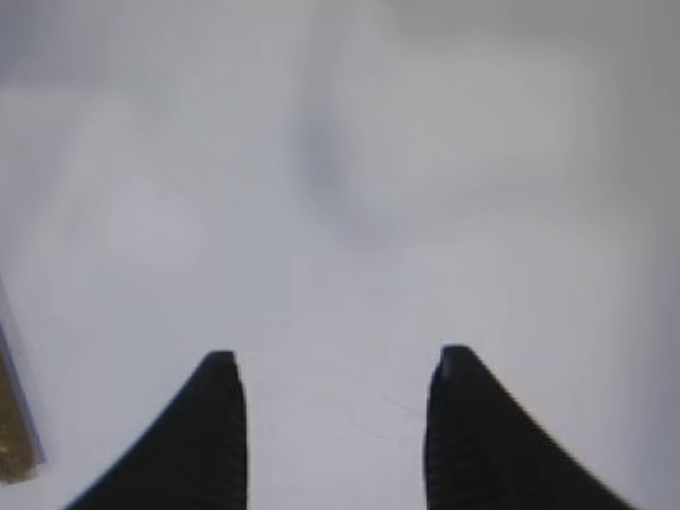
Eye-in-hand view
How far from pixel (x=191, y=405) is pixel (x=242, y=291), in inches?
approx. 8.1 in
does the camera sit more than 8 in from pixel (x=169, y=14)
yes
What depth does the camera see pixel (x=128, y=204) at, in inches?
approx. 12.1 in
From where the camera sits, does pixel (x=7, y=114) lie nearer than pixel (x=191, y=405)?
no
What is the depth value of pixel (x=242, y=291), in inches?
approx. 12.0 in
